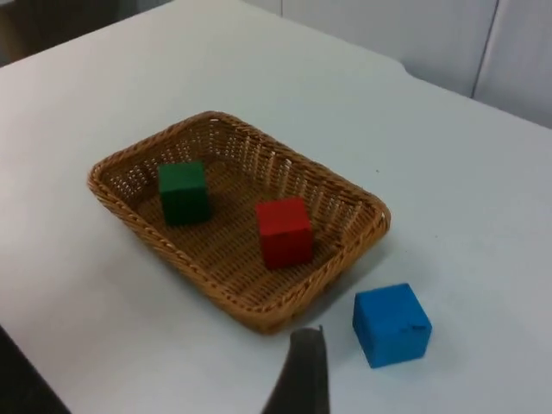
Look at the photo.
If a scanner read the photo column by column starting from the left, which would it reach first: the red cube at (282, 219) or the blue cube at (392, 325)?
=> the red cube
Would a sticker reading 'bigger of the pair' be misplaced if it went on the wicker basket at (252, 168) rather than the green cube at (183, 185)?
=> no
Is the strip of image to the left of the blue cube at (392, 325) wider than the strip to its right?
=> yes
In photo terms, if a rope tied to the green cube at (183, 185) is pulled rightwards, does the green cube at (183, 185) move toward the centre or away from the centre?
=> toward the centre
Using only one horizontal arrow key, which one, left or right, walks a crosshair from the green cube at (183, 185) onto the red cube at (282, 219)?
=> right
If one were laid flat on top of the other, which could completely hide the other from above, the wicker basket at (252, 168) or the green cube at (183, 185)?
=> the wicker basket
